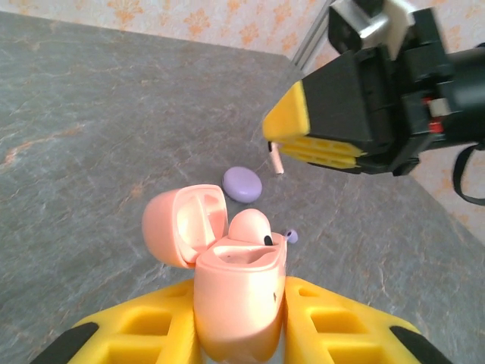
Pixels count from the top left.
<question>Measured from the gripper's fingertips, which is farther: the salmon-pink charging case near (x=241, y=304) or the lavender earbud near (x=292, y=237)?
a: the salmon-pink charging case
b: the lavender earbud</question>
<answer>b</answer>
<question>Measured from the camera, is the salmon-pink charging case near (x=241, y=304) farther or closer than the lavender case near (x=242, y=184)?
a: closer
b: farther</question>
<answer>a</answer>
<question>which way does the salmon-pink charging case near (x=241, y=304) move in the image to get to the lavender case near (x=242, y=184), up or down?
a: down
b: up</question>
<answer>b</answer>
